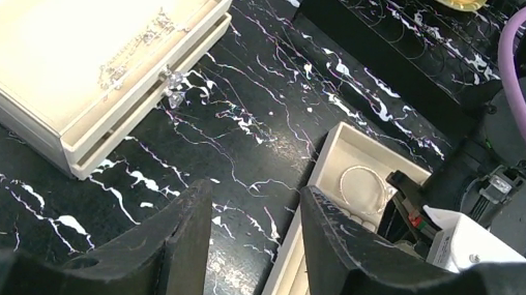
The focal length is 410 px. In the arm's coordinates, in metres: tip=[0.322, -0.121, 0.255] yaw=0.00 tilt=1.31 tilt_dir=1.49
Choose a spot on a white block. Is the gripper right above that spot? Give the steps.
White block: at (459, 246)
Where the gripper would land: (180, 271)
Gap right in the image ≈ 0.142 m
Gap up in the image ≈ 0.000 m
Image right, in the arm's axes = (cos(yaw), sin(yaw)) = (cos(0.00), sin(0.00)) = (1.000, 0.000)
Image up, in the arm's axes = (-sin(yaw), cos(yaw)) = (0.000, 1.000)
Move = gap right × image right + gap up × image up = 0.142 × (1.000, 0.000) + 0.000 × (0.000, 1.000) = (0.142, 0.000) m
Goal = tip + move = (0.322, -0.121) + (0.142, 0.000) = (0.464, -0.121) m
Length of the move = √(0.142² + 0.000²) = 0.142 m
Lined up (within 0.02 m)? 0.142 ≥ 0.02, so no
